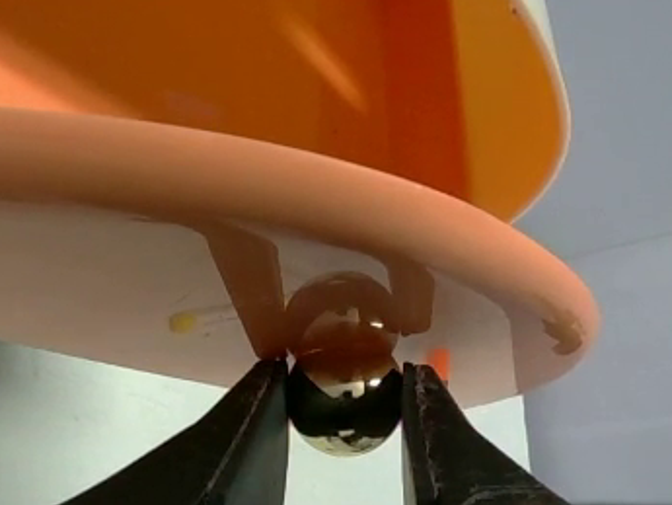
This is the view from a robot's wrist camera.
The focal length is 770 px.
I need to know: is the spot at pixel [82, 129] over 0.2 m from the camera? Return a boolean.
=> False
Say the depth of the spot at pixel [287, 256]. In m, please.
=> ~0.102 m
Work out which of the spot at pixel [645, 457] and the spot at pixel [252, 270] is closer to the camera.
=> The spot at pixel [252, 270]
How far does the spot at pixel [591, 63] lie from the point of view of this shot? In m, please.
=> ~0.696 m
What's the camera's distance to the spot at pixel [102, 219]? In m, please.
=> ~0.091 m
